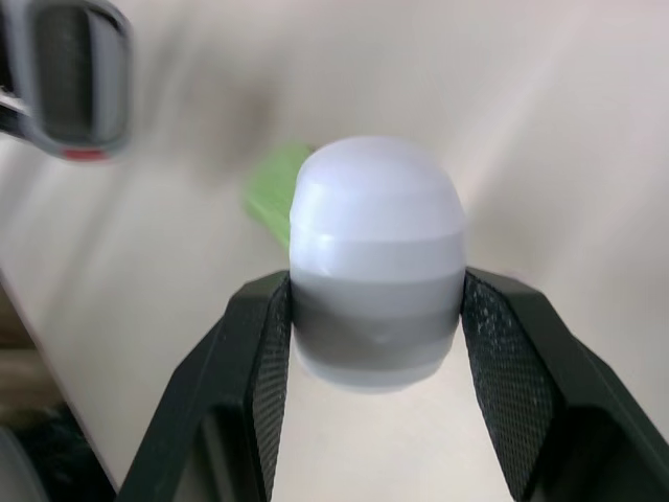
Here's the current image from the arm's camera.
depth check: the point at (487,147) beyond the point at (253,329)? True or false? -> True
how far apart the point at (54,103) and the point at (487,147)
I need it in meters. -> 0.169 metres
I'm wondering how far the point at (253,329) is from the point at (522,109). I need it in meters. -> 0.140 metres
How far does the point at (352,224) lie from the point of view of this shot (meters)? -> 0.082 metres
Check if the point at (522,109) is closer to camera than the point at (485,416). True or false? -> False
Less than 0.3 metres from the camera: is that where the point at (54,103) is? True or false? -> True
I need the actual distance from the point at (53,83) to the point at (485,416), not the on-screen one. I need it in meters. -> 0.182 metres
